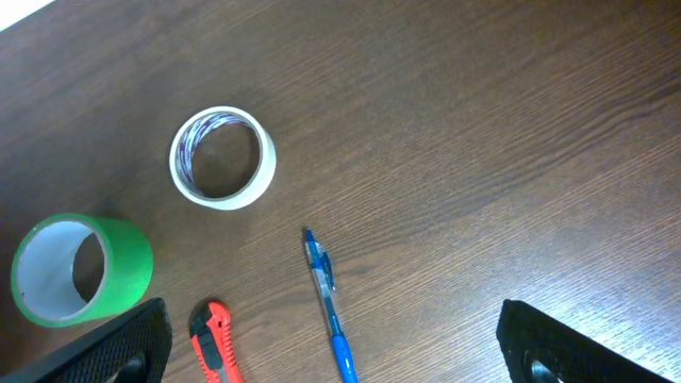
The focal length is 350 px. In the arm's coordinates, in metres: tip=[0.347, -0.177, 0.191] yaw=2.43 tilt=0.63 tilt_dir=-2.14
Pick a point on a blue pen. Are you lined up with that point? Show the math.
Blue pen: pixel (317, 256)
Where the gripper would land if lowered straight down: (363, 278)
Gap right in the picture ≈ -0.039 m
Gap up in the picture ≈ 0.018 m
Picture right, in the arm's axes = (cos(yaw), sin(yaw)) = (cos(2.43), sin(2.43)) = (-0.757, 0.653)
Picture up, in the arm's axes = (-sin(yaw), cos(yaw)) = (-0.653, -0.757)
Move = gap right × picture right + gap up × picture up = -0.039 × (-0.757, 0.653) + 0.018 × (-0.653, -0.757) = (0.018, -0.039) m
Goal = tip + move = (0.347, -0.177) + (0.018, -0.039) = (0.365, -0.216) m
Distance to move = √(0.018² + (-0.039)²) = 0.043 m
Lined up (within 0.02 m)? 0.043 ≥ 0.02, so no
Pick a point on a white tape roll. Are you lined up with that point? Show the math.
White tape roll: pixel (218, 116)
Where the gripper would land if lowered straight down: (363, 278)
Gap right in the picture ≈ -0.130 m
Gap up in the picture ≈ 0.144 m
Picture right, in the arm's axes = (cos(yaw), sin(yaw)) = (cos(2.43), sin(2.43)) = (-0.757, 0.653)
Picture up, in the arm's axes = (-sin(yaw), cos(yaw)) = (-0.653, -0.757)
Move = gap right × picture right + gap up × picture up = -0.130 × (-0.757, 0.653) + 0.144 × (-0.653, -0.757) = (0.004, -0.194) m
Goal = tip + move = (0.347, -0.177) + (0.004, -0.194) = (0.351, -0.371) m
Distance to move = √(0.004² + (-0.194)²) = 0.194 m
Lined up (within 0.02 m)? 0.194 ≥ 0.02, so no
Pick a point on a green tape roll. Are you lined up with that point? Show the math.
Green tape roll: pixel (48, 299)
Where the gripper would land if lowered straight down: (363, 278)
Gap right in the picture ≈ -0.263 m
Gap up in the picture ≈ -0.018 m
Picture right, in the arm's axes = (cos(yaw), sin(yaw)) = (cos(2.43), sin(2.43)) = (-0.757, 0.653)
Picture up, in the arm's axes = (-sin(yaw), cos(yaw)) = (-0.653, -0.757)
Move = gap right × picture right + gap up × picture up = -0.263 × (-0.757, 0.653) + (-0.018) × (-0.653, -0.757) = (0.211, -0.158) m
Goal = tip + move = (0.347, -0.177) + (0.211, -0.158) = (0.558, -0.335) m
Distance to move = √(0.211² + (-0.158)²) = 0.264 m
Lined up (within 0.02 m)? 0.264 ≥ 0.02, so no
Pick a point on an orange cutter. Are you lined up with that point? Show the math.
Orange cutter: pixel (211, 323)
Where the gripper would land if lowered straight down: (363, 278)
Gap right in the picture ≈ -0.128 m
Gap up in the picture ≈ -0.038 m
Picture right, in the arm's axes = (cos(yaw), sin(yaw)) = (cos(2.43), sin(2.43)) = (-0.757, 0.653)
Picture up, in the arm's axes = (-sin(yaw), cos(yaw)) = (-0.653, -0.757)
Move = gap right × picture right + gap up × picture up = -0.128 × (-0.757, 0.653) + (-0.038) × (-0.653, -0.757) = (0.122, -0.055) m
Goal = tip + move = (0.347, -0.177) + (0.122, -0.055) = (0.469, -0.232) m
Distance to move = √(0.122² + (-0.055)²) = 0.134 m
Lined up (within 0.02 m)? 0.134 ≥ 0.02, so no
